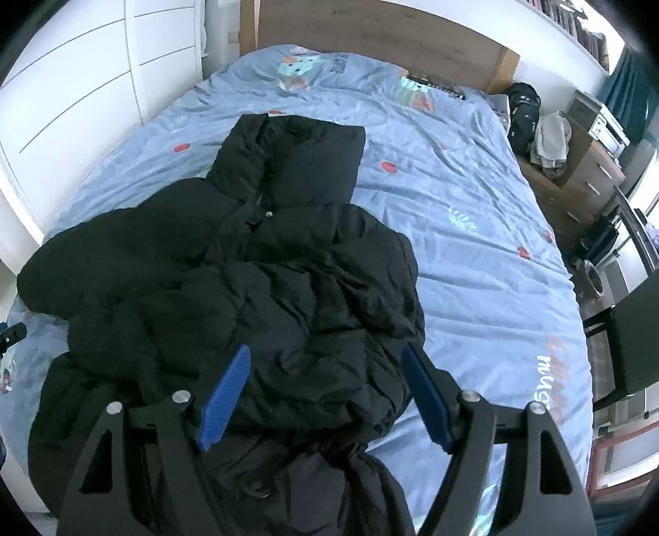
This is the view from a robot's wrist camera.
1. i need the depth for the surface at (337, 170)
36.8 centimetres
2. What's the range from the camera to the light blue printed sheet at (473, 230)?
44.5 centimetres
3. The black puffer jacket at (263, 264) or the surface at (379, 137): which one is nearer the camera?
The black puffer jacket at (263, 264)
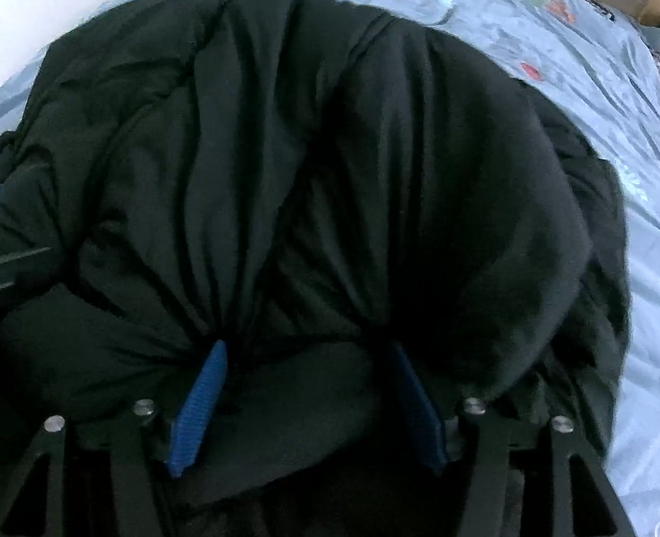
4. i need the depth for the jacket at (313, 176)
10.9 centimetres
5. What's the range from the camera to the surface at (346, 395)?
9.7 centimetres
